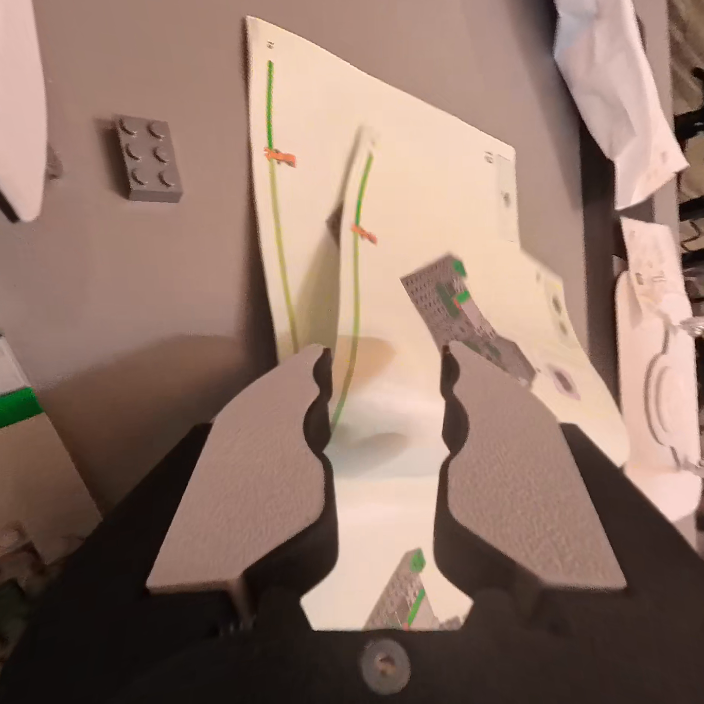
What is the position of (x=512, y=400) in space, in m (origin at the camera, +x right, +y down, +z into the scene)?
(0.040, 0.012, 0.097)

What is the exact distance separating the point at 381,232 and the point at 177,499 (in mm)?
156

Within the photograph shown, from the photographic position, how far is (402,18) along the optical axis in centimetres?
23.2

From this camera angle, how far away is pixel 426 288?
0.649 feet

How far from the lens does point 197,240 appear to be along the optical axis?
0.163 metres

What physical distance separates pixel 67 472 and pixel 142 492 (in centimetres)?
6.8

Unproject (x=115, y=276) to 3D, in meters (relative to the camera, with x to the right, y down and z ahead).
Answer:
(-0.077, -0.024, 0.147)

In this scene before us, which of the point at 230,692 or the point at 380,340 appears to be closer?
the point at 230,692

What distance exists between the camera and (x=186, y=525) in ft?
0.235

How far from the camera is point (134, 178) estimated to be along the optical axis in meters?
0.145

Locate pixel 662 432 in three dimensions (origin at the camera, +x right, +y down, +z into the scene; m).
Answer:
(0.280, 0.073, 0.345)

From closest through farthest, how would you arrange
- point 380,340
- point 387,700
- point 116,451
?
point 387,700
point 116,451
point 380,340

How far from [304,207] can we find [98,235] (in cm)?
7.6

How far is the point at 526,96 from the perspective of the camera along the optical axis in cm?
28.9

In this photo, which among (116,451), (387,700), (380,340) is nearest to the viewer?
(387,700)

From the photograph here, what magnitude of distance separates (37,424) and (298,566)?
101mm

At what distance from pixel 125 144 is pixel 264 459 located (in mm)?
121

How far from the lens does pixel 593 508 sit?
6.8cm

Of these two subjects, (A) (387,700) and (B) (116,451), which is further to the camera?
(B) (116,451)

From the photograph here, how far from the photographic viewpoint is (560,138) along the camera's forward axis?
30.9 cm

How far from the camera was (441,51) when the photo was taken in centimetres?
24.6

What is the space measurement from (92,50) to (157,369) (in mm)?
108
